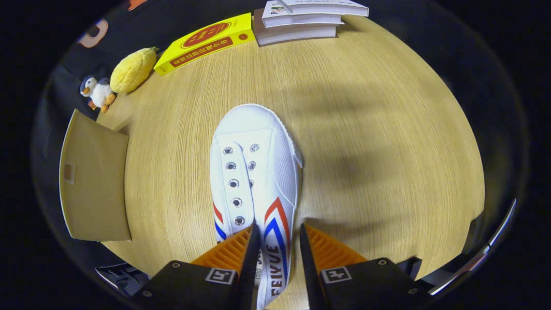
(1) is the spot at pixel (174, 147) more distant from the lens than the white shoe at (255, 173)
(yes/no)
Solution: yes
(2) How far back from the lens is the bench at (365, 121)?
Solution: 18.1 centimetres
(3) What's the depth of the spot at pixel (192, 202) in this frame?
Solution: 19.4 centimetres
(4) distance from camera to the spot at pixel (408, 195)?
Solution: 14.3 centimetres
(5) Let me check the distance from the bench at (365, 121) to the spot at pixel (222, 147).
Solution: 16.6 centimetres
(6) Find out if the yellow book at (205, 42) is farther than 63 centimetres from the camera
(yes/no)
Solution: no
